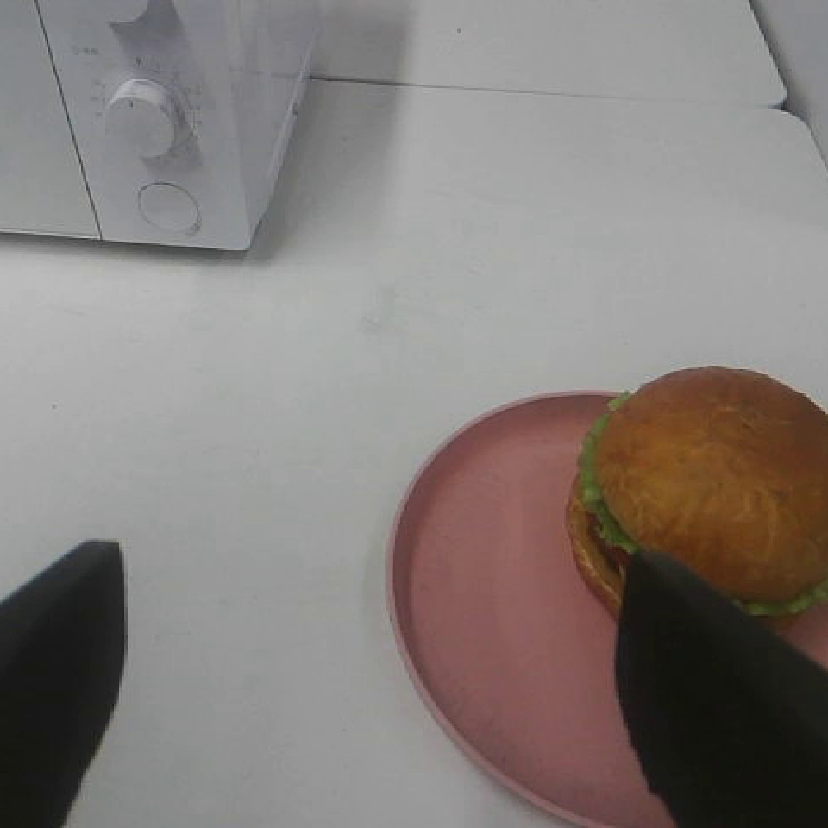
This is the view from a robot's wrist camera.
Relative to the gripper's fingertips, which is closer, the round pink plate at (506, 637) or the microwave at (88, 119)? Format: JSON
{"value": "round pink plate"}
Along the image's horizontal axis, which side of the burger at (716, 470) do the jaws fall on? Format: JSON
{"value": "left"}
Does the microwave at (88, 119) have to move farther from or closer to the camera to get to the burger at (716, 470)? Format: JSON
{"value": "closer"}
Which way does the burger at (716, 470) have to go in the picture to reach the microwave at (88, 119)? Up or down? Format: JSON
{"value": "up"}
